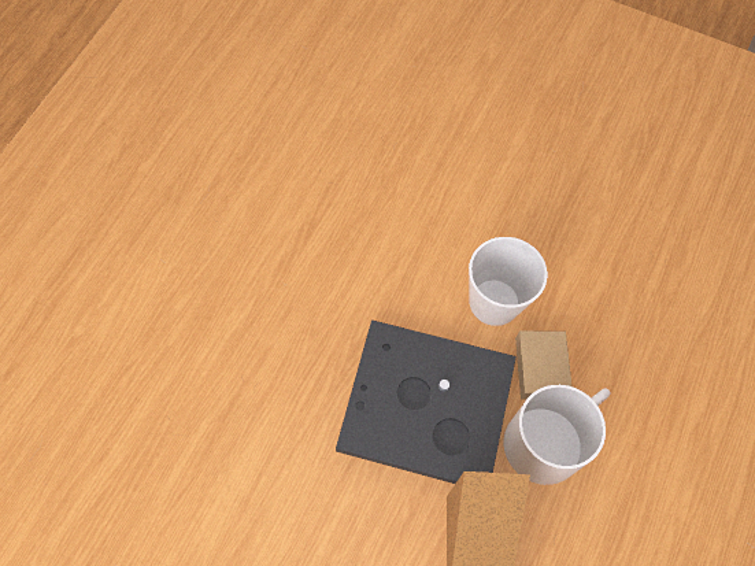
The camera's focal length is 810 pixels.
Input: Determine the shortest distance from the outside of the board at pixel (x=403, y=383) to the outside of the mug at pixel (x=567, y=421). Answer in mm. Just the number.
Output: 6
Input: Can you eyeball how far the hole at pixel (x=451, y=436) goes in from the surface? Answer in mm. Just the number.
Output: 7
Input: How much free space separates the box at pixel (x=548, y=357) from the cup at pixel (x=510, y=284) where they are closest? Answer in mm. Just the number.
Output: 18
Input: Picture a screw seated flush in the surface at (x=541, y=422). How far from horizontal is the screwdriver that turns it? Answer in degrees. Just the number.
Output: 90
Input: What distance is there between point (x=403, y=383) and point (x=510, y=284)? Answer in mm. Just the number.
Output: 190
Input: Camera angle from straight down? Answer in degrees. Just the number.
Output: 24
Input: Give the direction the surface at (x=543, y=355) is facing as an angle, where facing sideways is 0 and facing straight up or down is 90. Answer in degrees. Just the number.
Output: 90
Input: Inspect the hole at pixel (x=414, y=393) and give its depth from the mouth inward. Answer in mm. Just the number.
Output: 7
